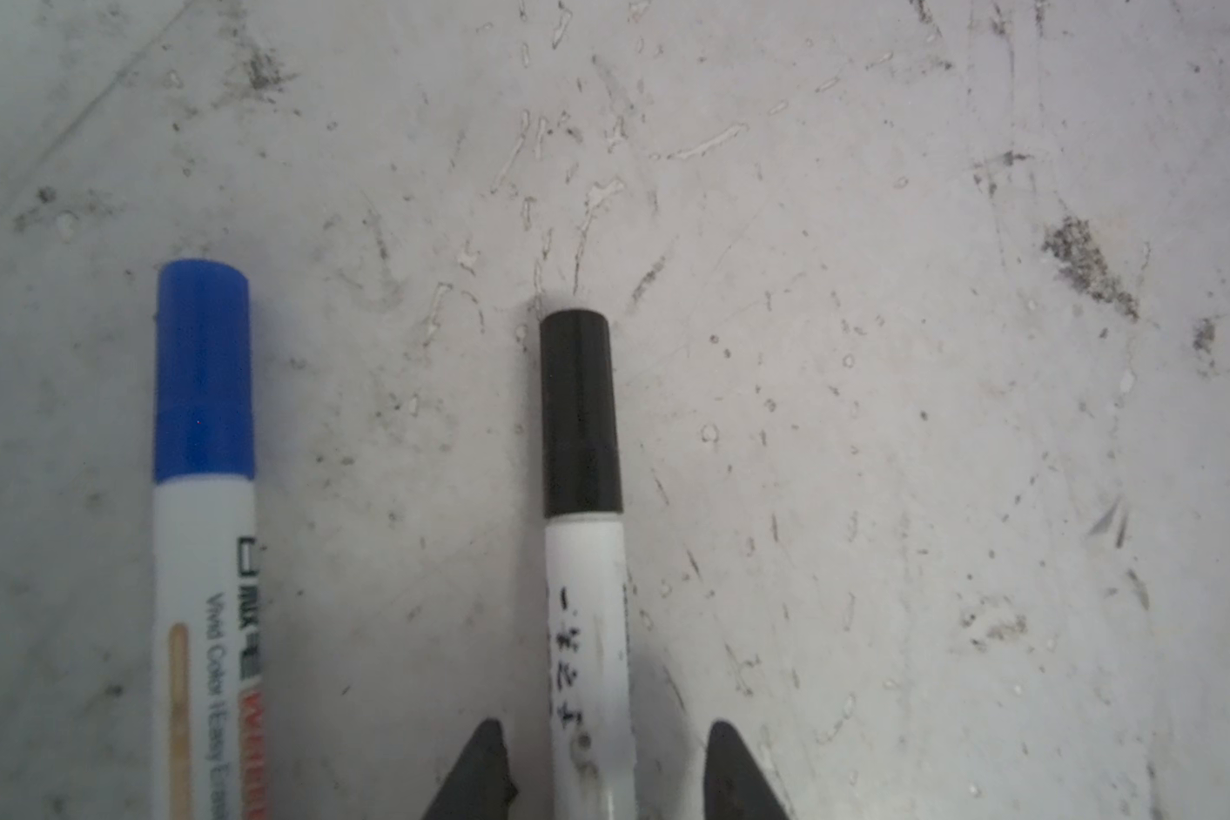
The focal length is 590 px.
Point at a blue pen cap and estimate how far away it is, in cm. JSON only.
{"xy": [205, 414], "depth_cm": 9.3}
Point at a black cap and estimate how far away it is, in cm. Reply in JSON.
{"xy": [576, 374], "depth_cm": 10.4}
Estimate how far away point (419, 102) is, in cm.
12.2
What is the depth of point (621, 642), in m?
0.099
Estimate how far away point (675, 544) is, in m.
0.111
